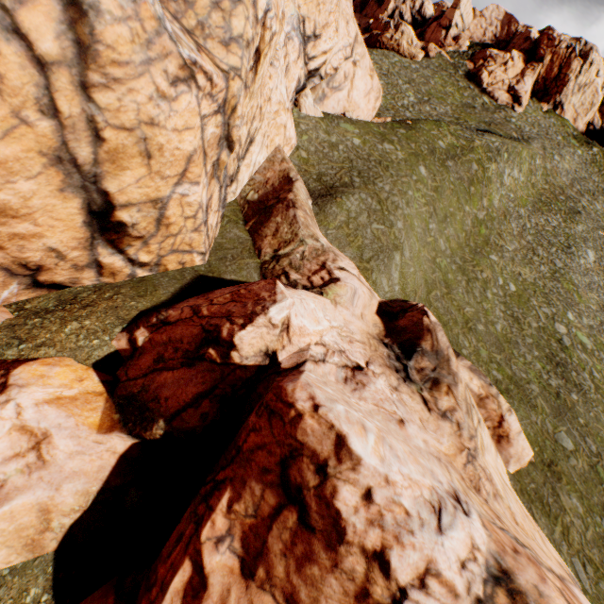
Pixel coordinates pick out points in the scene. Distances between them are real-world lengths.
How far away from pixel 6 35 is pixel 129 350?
30.7ft

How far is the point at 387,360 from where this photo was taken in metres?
15.1

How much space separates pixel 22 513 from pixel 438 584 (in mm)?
10533

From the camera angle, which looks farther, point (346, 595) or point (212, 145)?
point (212, 145)

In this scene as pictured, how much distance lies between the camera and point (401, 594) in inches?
261

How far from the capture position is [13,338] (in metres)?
10.6

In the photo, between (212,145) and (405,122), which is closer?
(212,145)

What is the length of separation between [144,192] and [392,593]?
1374cm

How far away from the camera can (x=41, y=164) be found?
859cm

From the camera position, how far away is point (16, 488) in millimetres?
8039

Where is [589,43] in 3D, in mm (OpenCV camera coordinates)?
(51801, -46527, 54438)

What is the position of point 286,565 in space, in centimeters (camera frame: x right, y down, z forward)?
(-36, 617, 706)

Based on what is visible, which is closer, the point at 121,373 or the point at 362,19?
the point at 121,373

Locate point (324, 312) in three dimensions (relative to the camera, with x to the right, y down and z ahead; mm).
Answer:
(1052, 515, 14320)

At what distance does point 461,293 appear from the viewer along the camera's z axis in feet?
85.6

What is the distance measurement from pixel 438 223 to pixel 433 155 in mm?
8706

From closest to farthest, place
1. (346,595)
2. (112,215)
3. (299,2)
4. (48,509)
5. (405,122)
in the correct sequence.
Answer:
(346,595) < (48,509) < (112,215) < (299,2) < (405,122)

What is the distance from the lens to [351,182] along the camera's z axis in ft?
76.4

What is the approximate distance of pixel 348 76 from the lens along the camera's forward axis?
28.4 m

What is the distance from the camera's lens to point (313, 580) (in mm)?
6840

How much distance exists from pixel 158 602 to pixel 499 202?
1686 inches

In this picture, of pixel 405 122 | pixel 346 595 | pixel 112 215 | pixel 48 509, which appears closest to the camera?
pixel 346 595

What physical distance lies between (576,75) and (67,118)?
273 feet
